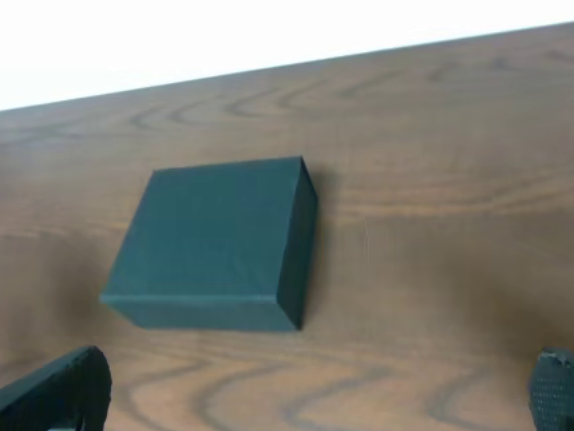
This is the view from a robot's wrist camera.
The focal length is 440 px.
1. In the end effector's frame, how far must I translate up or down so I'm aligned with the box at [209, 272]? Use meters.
0.157m down
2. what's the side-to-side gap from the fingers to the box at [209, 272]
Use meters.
0.111m to the left
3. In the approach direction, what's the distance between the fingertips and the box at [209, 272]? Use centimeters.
approximately 30.4cm
